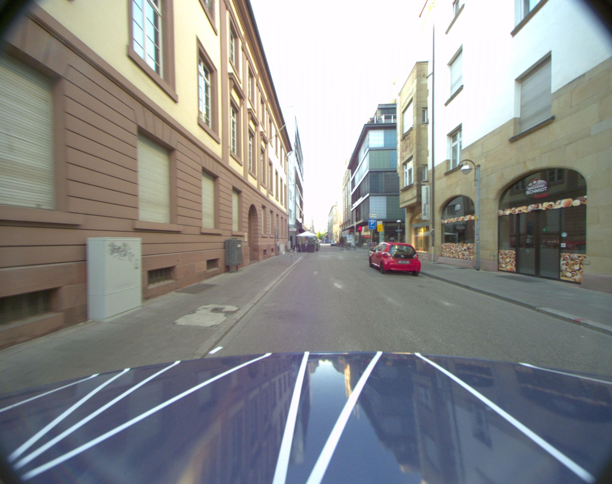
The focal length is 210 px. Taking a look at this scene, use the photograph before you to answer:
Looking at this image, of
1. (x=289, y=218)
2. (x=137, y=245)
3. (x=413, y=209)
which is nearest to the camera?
(x=137, y=245)

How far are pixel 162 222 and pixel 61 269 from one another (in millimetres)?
2738

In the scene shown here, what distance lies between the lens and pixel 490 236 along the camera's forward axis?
29.6ft

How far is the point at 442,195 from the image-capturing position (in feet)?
40.8

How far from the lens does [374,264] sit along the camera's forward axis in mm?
11122

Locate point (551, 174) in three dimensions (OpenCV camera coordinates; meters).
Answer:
(8.31, -2.37, 7.31)

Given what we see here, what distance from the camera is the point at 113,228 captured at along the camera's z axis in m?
4.31

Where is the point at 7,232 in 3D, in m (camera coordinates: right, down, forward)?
(-3.94, -0.15, 2.82)

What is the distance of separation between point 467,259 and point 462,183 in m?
3.78

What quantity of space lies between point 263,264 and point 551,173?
516 inches

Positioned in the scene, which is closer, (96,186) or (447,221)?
(96,186)

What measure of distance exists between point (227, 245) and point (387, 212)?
24991mm

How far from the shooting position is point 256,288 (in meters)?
7.35

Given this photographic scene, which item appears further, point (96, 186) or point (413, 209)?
point (413, 209)

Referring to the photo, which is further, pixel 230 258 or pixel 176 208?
pixel 230 258

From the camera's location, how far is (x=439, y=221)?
12918 millimetres

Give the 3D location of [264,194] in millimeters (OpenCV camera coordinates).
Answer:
(-3255, -3774, 16429)

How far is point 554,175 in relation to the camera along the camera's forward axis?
24.1 ft

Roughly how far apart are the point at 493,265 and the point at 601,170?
4375 millimetres

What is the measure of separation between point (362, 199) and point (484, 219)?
1034 inches

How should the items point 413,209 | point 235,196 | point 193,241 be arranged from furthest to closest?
point 413,209
point 235,196
point 193,241

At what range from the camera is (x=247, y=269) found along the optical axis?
11303 mm

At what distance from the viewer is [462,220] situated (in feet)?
36.4
